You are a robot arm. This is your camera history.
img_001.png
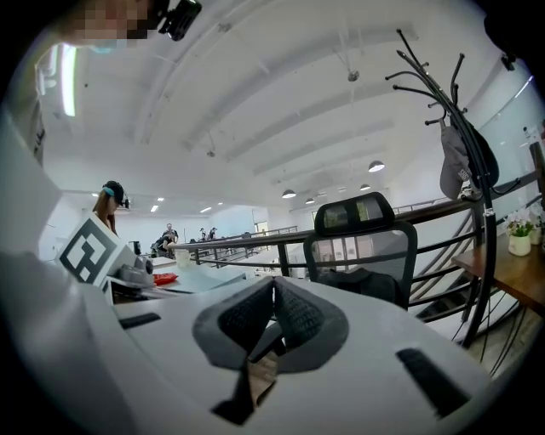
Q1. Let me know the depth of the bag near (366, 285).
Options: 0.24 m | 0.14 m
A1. 0.24 m

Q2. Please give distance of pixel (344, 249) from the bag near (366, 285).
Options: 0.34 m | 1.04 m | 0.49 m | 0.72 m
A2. 0.34 m

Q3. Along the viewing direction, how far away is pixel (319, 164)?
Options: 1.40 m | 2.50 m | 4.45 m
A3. 4.45 m

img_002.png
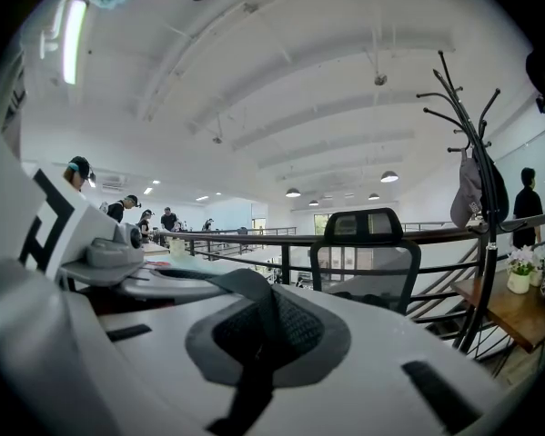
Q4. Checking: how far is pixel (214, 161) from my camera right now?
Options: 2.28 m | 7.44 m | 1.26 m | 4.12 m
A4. 4.12 m

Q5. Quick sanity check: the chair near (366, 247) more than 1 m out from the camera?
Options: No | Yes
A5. No

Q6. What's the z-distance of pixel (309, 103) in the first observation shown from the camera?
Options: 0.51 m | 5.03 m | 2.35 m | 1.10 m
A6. 2.35 m

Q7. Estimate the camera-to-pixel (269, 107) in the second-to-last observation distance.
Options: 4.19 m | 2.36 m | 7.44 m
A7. 2.36 m

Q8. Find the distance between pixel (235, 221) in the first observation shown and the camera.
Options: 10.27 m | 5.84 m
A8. 5.84 m

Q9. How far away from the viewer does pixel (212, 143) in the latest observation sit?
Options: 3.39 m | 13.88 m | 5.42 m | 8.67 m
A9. 3.39 m

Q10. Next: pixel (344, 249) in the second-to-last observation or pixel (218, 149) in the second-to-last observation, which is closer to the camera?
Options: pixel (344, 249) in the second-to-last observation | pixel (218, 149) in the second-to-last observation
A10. pixel (344, 249) in the second-to-last observation

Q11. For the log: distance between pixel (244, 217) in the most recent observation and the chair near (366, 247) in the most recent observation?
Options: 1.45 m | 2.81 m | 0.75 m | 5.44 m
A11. 5.44 m

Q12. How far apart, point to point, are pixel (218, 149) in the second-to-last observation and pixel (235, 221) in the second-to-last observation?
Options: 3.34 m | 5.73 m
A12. 3.34 m

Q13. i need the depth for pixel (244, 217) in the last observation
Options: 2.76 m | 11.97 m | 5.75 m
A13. 5.75 m

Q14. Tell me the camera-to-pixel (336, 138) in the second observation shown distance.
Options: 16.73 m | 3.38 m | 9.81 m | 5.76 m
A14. 3.38 m

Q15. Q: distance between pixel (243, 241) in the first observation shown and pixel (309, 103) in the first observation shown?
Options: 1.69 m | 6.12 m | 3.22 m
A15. 3.22 m

